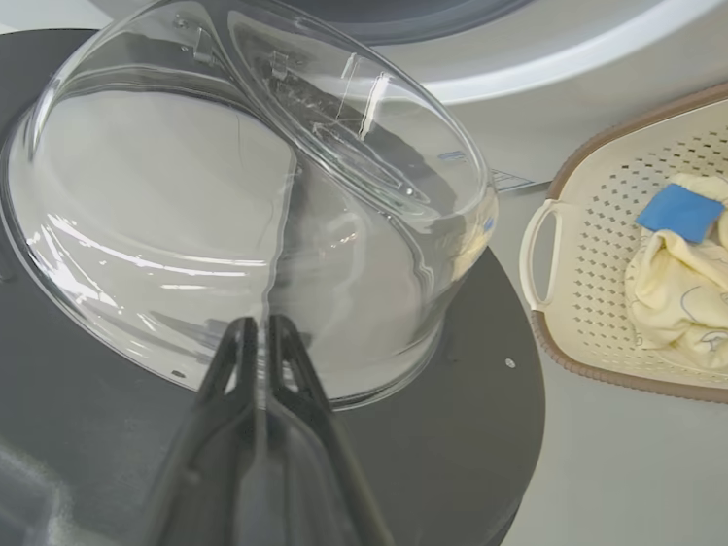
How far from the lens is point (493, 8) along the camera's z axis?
1.268 ft

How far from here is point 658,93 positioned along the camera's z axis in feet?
1.38

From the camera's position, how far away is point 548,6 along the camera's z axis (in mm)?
368

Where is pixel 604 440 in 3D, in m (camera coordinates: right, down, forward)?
(0.258, 0.184, 0.590)

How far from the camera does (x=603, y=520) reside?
0.56m

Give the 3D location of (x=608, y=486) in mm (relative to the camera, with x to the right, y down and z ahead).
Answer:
(255, 226, 569)

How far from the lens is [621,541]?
0.54m

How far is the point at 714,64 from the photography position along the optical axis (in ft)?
1.23

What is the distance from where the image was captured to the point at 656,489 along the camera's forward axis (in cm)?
53.3

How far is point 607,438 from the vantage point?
0.59 metres

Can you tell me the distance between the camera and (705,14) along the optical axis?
342 mm
